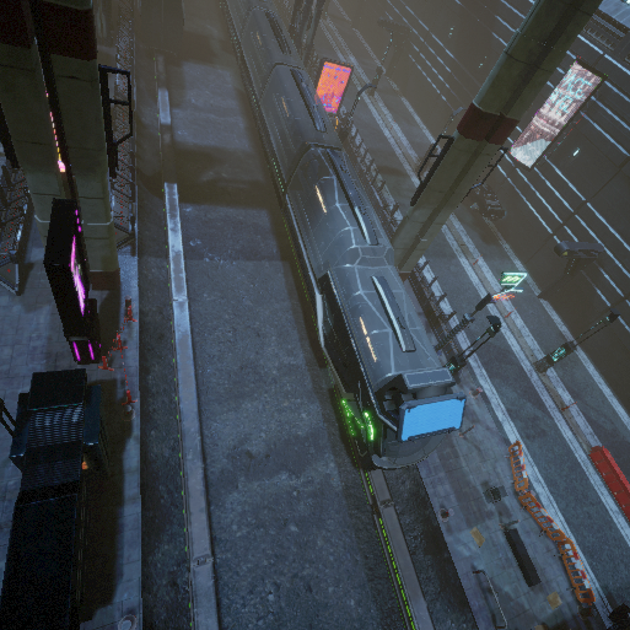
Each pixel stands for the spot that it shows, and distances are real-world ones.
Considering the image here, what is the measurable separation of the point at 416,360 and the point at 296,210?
32.0ft

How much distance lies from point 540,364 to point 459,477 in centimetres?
901

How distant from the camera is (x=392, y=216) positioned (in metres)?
23.7

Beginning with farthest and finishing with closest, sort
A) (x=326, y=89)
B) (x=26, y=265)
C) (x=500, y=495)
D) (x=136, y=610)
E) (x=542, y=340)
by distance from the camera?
(x=326, y=89) → (x=542, y=340) → (x=26, y=265) → (x=500, y=495) → (x=136, y=610)

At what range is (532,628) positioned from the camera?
13.8 m

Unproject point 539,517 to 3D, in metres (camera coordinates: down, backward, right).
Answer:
(8.19, -15.73, 9.17)

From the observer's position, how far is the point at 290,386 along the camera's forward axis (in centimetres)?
1775

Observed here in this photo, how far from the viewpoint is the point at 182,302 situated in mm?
17769

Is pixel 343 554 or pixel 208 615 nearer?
pixel 208 615

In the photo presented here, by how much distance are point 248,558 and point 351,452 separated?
537 centimetres

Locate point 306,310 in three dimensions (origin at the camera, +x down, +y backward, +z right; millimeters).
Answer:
(-308, -20490, -370)

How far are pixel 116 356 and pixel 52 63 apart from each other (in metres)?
9.45

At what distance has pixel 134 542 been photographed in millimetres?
12254

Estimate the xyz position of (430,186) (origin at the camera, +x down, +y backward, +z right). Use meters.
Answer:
(-5.55, -16.23, 4.98)

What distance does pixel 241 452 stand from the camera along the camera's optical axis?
15.6 m

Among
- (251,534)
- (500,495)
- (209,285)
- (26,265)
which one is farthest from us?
(209,285)

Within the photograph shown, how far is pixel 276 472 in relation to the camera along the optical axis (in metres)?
15.5

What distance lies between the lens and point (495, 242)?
27891 mm

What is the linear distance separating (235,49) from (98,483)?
107ft

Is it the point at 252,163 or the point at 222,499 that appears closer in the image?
the point at 222,499

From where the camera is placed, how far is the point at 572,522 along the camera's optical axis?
16588 mm

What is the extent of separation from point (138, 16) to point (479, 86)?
28.4m

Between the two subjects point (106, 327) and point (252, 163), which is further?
point (252, 163)
